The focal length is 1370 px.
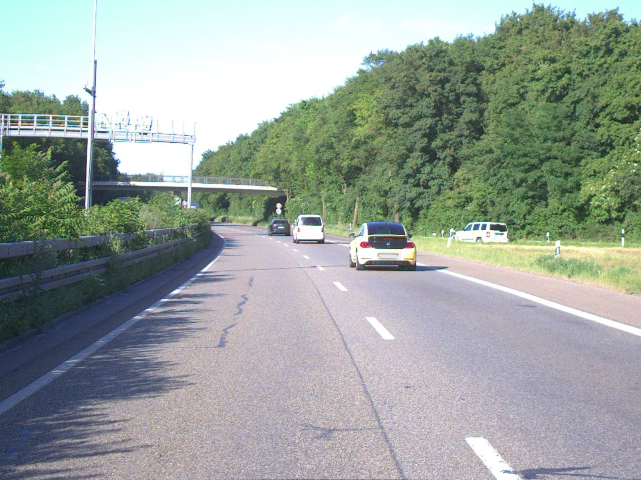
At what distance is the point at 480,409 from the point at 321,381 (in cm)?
227

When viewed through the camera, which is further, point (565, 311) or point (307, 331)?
point (565, 311)

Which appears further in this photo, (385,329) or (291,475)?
(385,329)

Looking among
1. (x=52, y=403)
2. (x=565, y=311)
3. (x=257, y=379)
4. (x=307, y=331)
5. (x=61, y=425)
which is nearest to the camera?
(x=61, y=425)

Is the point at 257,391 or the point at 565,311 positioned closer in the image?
the point at 257,391

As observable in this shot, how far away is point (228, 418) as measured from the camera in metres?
10.7

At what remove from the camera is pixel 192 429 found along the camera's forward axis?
33.2ft

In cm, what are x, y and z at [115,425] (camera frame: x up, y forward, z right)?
(-137, 1022, -152)

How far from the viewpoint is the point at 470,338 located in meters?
18.0

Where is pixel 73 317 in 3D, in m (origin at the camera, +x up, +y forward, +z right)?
(-1.13, 20.06, -3.61)

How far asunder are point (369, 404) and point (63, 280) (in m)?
10.5

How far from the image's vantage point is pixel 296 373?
44.7ft

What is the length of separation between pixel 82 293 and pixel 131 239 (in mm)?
8088

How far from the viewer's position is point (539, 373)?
13.9m

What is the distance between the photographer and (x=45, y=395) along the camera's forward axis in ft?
39.0

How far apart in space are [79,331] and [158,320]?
1.90 metres

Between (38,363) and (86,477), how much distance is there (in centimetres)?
647

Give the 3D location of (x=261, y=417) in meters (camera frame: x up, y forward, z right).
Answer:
(-1.37, 10.67, -0.46)

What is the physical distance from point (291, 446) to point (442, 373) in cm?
464

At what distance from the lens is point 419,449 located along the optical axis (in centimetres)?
920

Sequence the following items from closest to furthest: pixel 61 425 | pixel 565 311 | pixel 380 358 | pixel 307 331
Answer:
pixel 61 425 < pixel 380 358 < pixel 307 331 < pixel 565 311

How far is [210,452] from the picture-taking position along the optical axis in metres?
9.15

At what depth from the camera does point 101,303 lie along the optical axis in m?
22.9
